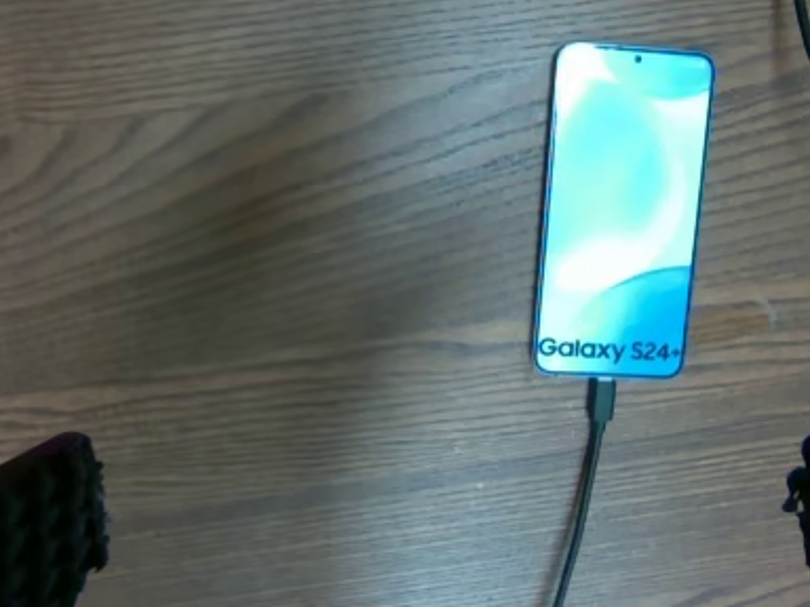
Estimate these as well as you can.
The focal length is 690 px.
longest side of the phone at pixel x=629, y=135: 158 millimetres.
the phone at pixel x=629, y=135 z-depth: 321 millimetres.
the phone at pixel x=629, y=135 physical width: 74 millimetres.
